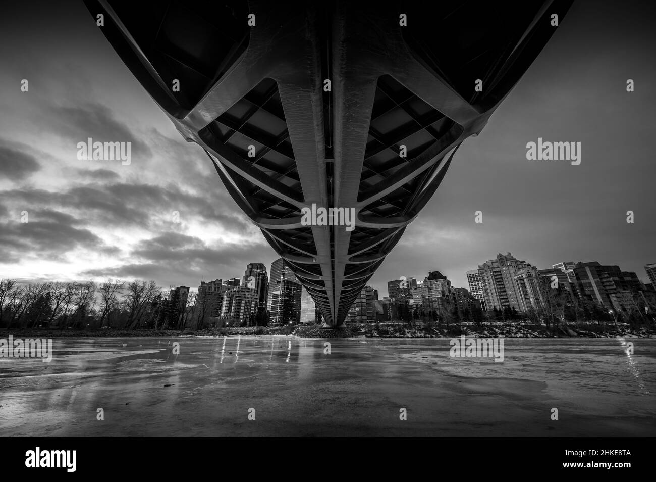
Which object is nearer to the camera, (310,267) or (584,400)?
(584,400)

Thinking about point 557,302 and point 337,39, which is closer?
point 337,39

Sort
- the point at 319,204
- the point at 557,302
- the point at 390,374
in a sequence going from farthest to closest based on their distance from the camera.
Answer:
the point at 557,302, the point at 319,204, the point at 390,374

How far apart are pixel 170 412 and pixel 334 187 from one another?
303 inches

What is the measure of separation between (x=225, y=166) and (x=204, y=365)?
24.0 feet

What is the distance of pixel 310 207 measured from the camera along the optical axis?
10180 millimetres

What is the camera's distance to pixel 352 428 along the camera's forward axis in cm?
308

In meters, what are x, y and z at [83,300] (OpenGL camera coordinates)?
(-59.37, -14.37, -58.62)

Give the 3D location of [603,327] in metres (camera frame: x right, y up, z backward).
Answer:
(45.91, -14.35, -40.34)

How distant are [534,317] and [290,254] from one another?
206 ft

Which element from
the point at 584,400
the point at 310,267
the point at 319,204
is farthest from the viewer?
the point at 310,267

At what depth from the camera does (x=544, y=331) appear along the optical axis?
39.0 m

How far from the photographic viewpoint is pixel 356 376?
266 inches

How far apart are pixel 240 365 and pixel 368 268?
51.4ft

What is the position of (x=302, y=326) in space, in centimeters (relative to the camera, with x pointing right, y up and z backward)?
(-685, -2298, -6500)

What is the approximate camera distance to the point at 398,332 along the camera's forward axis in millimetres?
42875

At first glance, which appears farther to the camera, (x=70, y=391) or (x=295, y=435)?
(x=70, y=391)

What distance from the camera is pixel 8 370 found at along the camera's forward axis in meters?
7.83

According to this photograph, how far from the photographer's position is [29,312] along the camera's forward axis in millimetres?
50812

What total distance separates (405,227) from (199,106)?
37.9 ft

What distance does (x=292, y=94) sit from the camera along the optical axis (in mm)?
5227

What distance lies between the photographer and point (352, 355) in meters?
12.7

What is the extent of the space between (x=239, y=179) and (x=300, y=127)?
4.98 metres
